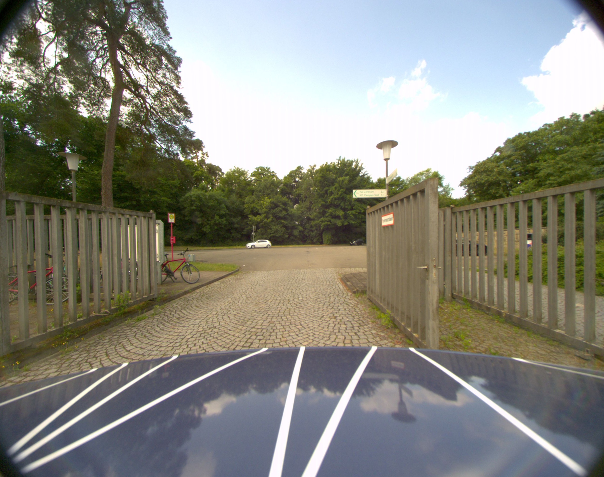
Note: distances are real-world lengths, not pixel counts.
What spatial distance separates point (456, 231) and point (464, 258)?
644 millimetres

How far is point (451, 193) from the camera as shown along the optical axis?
6943 cm

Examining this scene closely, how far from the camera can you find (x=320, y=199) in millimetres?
45032

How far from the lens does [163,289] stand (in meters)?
7.12

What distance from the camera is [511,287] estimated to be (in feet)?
11.6

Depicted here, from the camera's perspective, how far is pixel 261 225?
44.4 m

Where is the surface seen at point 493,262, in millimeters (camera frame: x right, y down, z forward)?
(3539, 404, 3948)

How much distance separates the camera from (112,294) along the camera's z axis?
4.20 m

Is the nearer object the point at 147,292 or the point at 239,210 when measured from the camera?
the point at 147,292

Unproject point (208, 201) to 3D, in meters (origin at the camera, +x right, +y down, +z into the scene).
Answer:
(-17.16, -7.09, 38.50)

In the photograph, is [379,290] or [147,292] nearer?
[379,290]

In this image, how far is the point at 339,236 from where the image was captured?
48.6m

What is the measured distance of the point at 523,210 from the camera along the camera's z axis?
11.0ft

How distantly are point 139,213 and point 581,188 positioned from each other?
177ft

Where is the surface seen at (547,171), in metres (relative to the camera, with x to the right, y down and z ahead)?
(29.58, -8.38, 25.62)

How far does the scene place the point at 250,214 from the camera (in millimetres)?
46392

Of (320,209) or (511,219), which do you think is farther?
(320,209)

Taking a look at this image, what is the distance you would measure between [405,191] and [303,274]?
2022 inches

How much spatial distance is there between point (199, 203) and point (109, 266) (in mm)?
36129

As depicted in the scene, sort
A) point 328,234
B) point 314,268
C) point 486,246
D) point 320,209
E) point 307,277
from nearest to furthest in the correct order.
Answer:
point 486,246 → point 307,277 → point 314,268 → point 328,234 → point 320,209

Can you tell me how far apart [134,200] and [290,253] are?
2426 centimetres

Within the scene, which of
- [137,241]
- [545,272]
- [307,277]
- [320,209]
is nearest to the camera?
[545,272]

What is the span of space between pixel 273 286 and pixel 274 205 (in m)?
39.2
